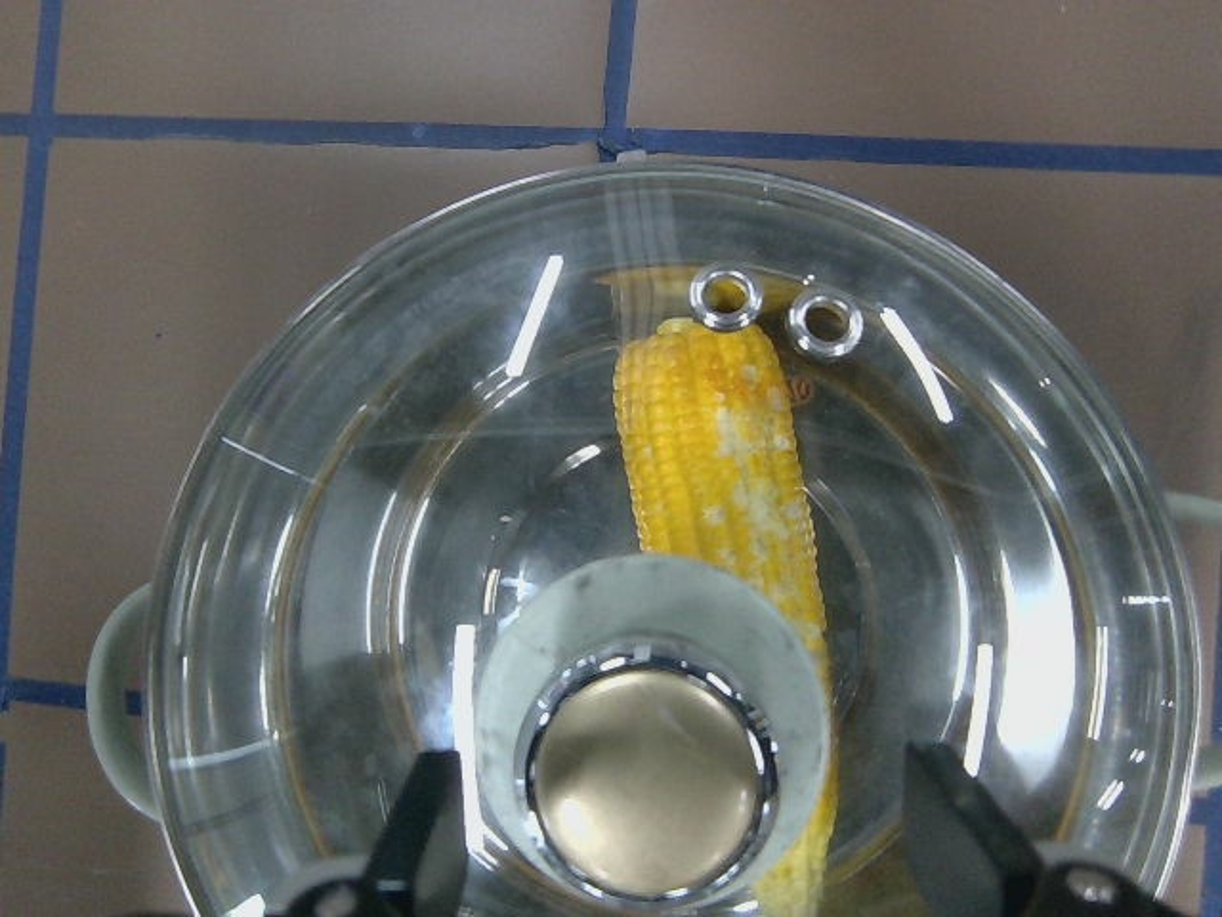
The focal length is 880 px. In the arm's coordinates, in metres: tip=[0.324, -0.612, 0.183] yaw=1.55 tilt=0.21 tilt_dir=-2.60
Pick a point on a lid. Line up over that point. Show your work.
Lid: at (951, 629)
Where the gripper would land: (682, 784)
Offset right in the image: about 0.077 m
Offset up in the image: about 0.015 m
Image right, in the arm's axes = (cos(yaw), sin(yaw)) = (cos(1.55), sin(1.55)) = (0.021, 1.000)
Image up, in the arm's axes = (-sin(yaw), cos(yaw)) = (-1.000, 0.021)
Move = offset right * image right + offset up * image up = 0.077 * (0.021, 1.000) + 0.015 * (-1.000, 0.021) = (-0.013, 0.077) m
Goal = tip + move = (0.324, -0.612) + (-0.013, 0.077) = (0.311, -0.535) m
Length of the move = sqrt((-0.013)^2 + 0.077^2) = 0.078 m
Lined up already (within 0.02 m)? 0.078 >= 0.02, so no
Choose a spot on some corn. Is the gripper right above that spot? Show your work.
Corn: at (701, 396)
Where the gripper would land: (682, 784)
Offset right in the image: about 0.003 m
Offset up in the image: about 0.083 m
Image right, in the arm's axes = (cos(yaw), sin(yaw)) = (cos(1.55), sin(1.55)) = (0.021, 1.000)
Image up, in the arm's axes = (-sin(yaw), cos(yaw)) = (-1.000, 0.021)
Move = offset right * image right + offset up * image up = 0.003 * (0.021, 1.000) + 0.083 * (-1.000, 0.021) = (-0.083, 0.005) m
Goal = tip + move = (0.324, -0.612) + (-0.083, 0.005) = (0.241, -0.607) m
Length of the move = sqrt((-0.083)^2 + 0.005^2) = 0.083 m
Lined up (within 0.02 m)? 0.083 >= 0.02, so no
